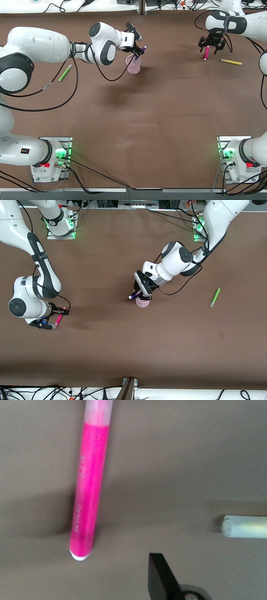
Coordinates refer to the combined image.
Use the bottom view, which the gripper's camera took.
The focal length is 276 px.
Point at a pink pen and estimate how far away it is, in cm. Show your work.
Pixel: (93, 491)
Edge pixels: (79, 459), (104, 462)
Size in the image = √((104 − 79)² + (462 − 459)²) = 25 px
True size ≈ 1.6 cm
Depth = focal length × true size / size in the image = 276 × 1.6 / 25 = 17.7 cm
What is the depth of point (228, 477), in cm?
18.3
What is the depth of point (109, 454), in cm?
17.7
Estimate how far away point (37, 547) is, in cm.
20.1
